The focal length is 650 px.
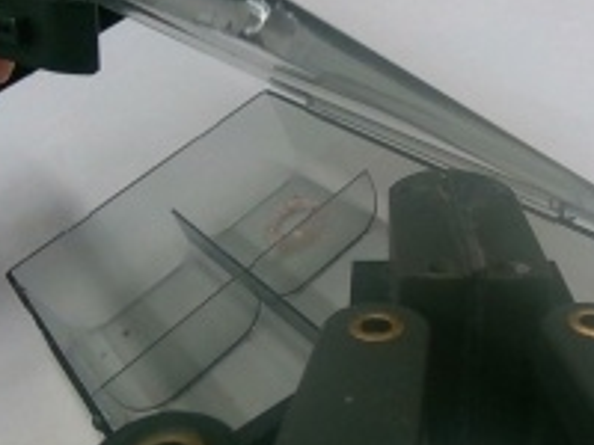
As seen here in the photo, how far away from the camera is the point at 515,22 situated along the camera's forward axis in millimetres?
330

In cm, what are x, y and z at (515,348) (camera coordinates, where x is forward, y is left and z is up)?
(7.9, -2.8, -1.6)

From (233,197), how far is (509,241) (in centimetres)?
20.6

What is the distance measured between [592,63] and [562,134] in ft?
0.171

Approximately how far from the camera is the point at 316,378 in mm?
66

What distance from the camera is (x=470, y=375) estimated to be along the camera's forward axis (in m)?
0.082

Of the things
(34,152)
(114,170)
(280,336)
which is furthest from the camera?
(34,152)

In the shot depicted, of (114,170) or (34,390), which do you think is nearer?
(34,390)

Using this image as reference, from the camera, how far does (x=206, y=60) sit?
43.4cm

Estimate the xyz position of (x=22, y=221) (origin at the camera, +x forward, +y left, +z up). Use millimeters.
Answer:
(371, 144, 1)

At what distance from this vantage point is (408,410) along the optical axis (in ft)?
0.196

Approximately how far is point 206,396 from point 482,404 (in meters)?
0.161

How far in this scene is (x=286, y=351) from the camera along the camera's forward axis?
228 mm

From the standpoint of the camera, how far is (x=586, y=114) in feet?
0.846

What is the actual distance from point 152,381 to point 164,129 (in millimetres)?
181

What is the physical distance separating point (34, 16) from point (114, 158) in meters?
0.165

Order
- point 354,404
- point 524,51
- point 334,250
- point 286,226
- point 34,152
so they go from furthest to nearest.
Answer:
point 34,152
point 524,51
point 286,226
point 334,250
point 354,404

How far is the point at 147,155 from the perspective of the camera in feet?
1.220

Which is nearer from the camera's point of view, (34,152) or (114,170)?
(114,170)

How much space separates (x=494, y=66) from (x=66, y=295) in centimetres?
21.6

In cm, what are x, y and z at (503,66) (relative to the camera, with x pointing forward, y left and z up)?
(30.5, -10.1, 7.7)

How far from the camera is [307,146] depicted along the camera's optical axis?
0.277 meters

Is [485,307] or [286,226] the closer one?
[485,307]
